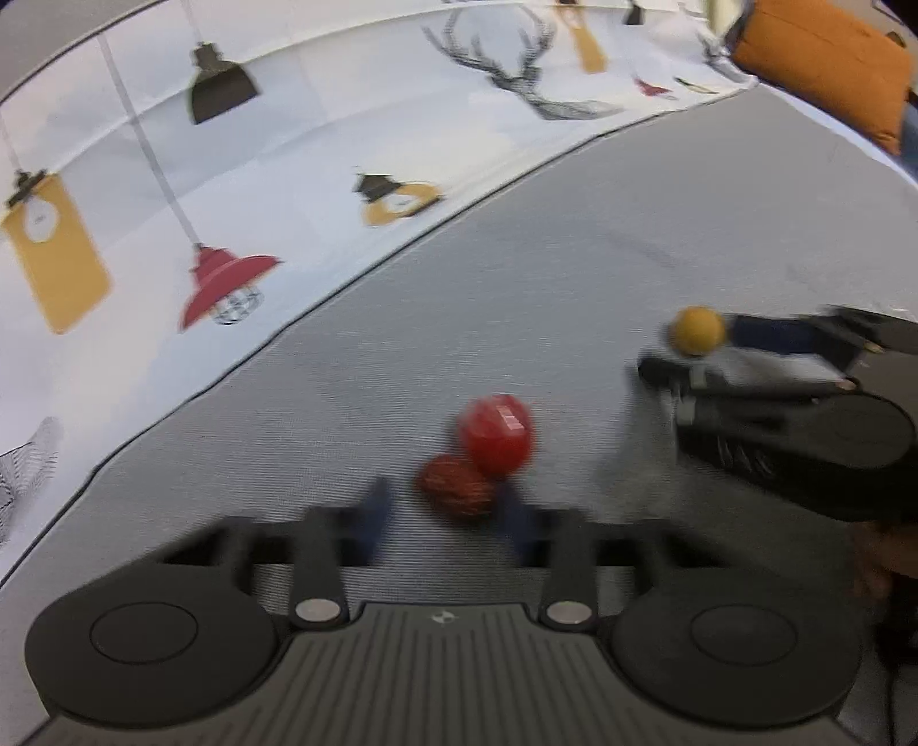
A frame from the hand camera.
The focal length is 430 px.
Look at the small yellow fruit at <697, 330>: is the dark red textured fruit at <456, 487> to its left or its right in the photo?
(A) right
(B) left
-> (B) left
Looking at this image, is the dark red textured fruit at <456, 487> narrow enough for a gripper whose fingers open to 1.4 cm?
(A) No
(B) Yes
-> (A) No
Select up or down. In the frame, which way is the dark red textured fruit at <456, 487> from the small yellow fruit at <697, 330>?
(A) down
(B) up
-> (A) down
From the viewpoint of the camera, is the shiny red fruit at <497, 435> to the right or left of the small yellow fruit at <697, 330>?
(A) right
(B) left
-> (B) left
